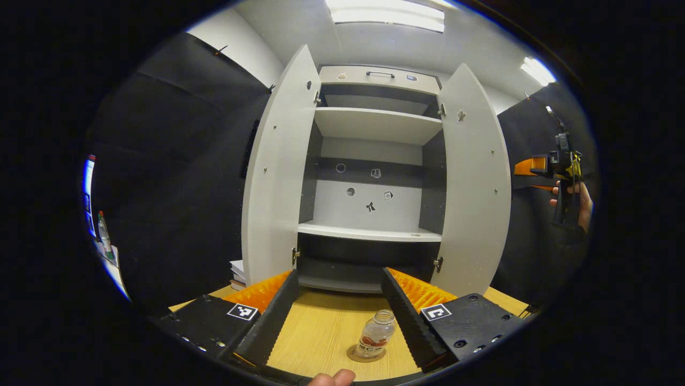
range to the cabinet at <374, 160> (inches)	28.8
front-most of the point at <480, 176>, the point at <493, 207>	point at <493, 207>
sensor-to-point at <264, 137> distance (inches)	9.5
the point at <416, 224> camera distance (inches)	28.7
